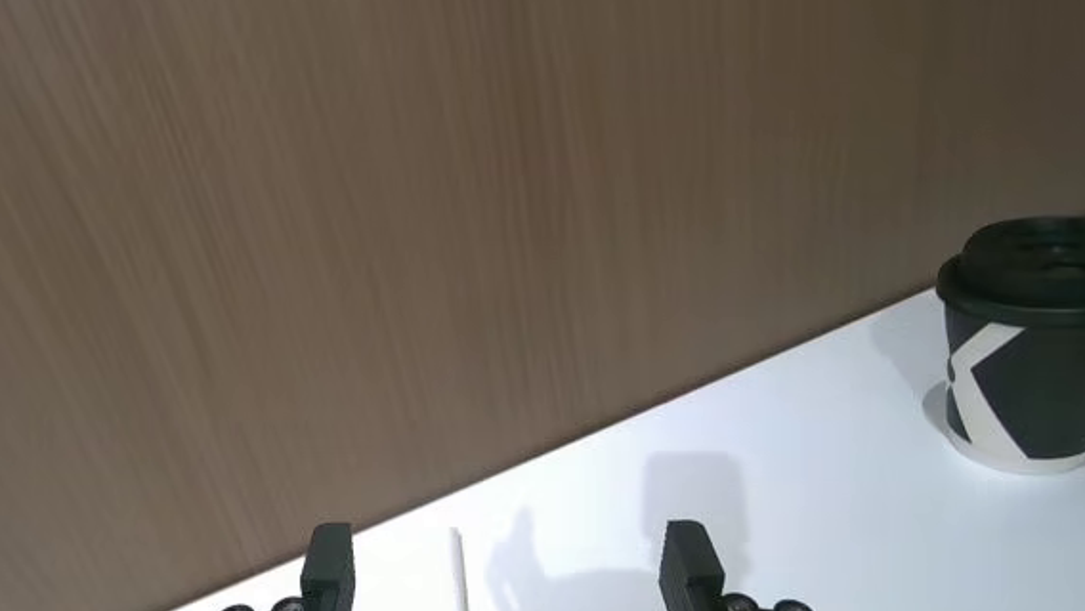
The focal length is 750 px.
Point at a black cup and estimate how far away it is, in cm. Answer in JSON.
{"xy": [1015, 293], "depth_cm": 32.9}
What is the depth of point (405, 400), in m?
0.419
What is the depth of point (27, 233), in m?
0.312
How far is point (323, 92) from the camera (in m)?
0.340
